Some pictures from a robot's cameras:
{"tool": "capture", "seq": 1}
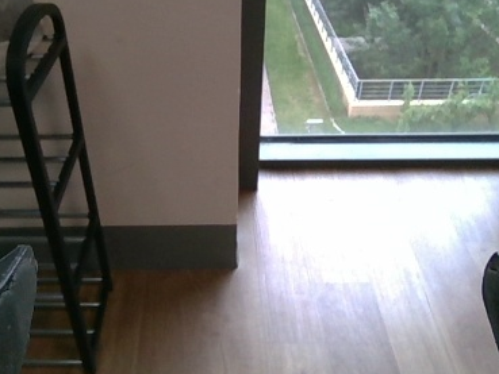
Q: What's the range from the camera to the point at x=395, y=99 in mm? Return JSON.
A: {"value_mm": 1297}
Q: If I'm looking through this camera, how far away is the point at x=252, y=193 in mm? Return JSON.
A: {"value_mm": 1248}
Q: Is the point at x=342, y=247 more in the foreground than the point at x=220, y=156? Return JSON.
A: {"value": false}
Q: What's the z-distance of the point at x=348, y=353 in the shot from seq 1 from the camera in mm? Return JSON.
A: {"value_mm": 929}
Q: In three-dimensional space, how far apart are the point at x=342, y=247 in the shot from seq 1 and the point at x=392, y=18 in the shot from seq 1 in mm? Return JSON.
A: {"value_mm": 507}
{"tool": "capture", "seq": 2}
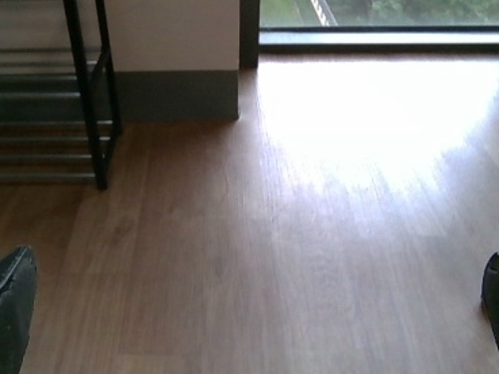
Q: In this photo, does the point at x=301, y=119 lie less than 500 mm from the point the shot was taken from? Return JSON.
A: {"value": false}
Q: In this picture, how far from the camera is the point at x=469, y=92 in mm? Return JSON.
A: {"value_mm": 1232}
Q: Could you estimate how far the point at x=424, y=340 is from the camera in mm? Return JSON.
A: {"value_mm": 705}
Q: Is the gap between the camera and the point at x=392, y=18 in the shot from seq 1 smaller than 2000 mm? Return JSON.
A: {"value": true}
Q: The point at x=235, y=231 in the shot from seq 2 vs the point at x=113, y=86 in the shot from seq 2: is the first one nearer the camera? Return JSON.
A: {"value": true}
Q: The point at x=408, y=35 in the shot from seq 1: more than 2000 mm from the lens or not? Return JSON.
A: {"value": false}
